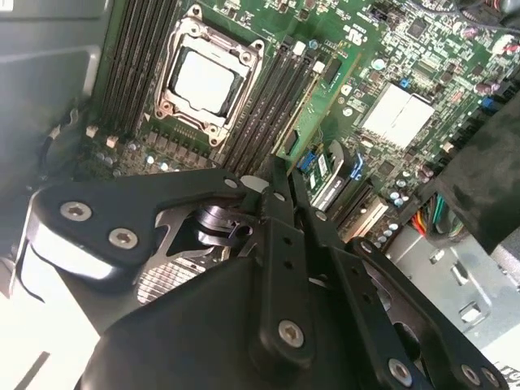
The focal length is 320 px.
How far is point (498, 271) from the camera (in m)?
0.212
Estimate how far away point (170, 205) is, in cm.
9.3
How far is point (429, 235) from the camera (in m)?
0.269
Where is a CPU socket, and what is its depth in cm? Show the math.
Position in the image: (210, 72)
Edges: (181, 119), (225, 36)
Size in pixels = √((225 − 181)² + (119 − 36)²) = 94 px
Real size ≈ 8.1 cm
Distance from the camera = focal length × real size / size in pixels = 320 × 8.1 / 94 = 27.6 cm
